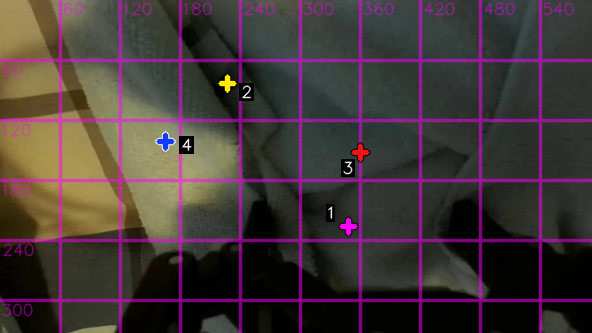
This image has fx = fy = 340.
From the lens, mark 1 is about 15 centimetres away.
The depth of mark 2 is 14 centimetres.
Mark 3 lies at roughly 14 centimetres from the camera.
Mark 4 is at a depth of 14 centimetres.
